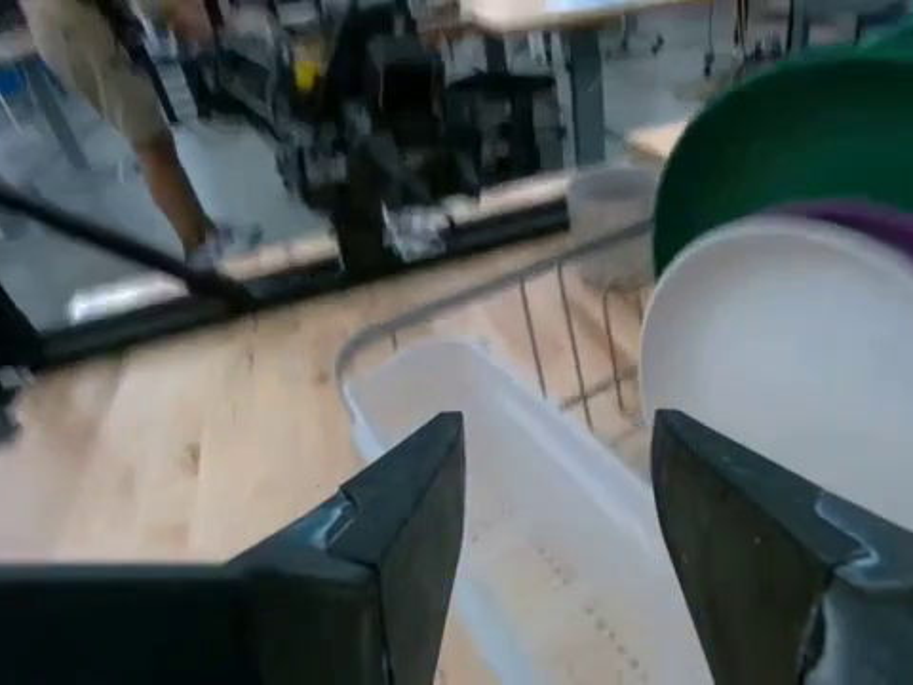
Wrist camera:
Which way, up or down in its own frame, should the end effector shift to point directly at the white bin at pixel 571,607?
down
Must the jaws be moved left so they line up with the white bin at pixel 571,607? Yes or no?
no
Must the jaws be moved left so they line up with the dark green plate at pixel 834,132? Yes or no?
no
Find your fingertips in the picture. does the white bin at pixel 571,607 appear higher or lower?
lower
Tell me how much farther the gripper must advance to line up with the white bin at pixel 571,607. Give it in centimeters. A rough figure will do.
17 cm
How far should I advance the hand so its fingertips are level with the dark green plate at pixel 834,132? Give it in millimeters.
165 mm
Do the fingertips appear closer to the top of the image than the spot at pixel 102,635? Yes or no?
yes
